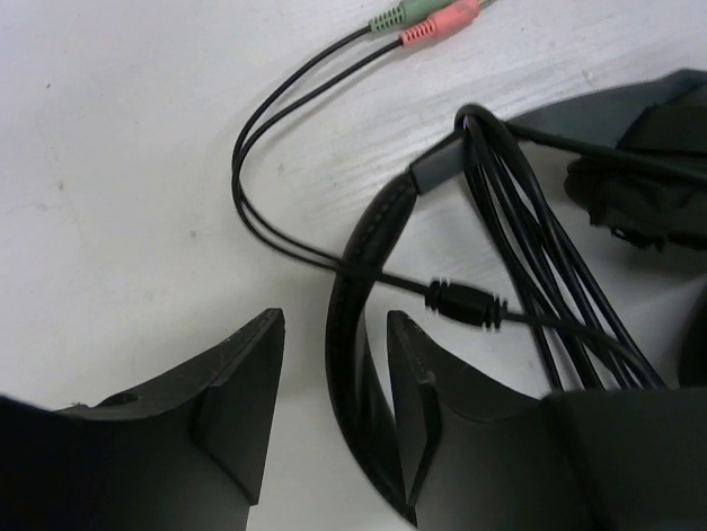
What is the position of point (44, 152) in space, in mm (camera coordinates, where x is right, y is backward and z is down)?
(-125, -178, -45)

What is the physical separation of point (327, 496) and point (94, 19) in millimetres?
214

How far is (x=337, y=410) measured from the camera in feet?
0.53

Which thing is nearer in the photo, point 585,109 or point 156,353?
point 585,109

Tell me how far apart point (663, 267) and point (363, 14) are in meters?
0.15

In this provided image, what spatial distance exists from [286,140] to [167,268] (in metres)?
0.07

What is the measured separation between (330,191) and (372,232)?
0.04 m

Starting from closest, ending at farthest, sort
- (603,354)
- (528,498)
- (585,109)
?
(528,498) < (585,109) < (603,354)

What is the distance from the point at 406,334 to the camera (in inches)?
4.67

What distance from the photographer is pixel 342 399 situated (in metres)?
0.16

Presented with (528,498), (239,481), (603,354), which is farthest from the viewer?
(603,354)

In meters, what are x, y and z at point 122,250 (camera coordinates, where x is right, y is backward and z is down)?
(-0.094, -0.179, -0.006)

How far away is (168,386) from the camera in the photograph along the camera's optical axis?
82mm

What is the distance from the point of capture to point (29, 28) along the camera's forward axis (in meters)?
0.18

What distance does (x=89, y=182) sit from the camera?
17.8 cm

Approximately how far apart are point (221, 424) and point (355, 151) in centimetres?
12.3

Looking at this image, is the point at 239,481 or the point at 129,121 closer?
the point at 239,481

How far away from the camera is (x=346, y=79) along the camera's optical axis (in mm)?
173

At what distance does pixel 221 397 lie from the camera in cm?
8.0

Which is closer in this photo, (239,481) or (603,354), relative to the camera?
(239,481)

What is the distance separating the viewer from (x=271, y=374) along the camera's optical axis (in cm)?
13.2

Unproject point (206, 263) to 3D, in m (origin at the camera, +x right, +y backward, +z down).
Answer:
(-0.059, -0.178, -0.001)

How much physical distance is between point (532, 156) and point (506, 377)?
88 mm
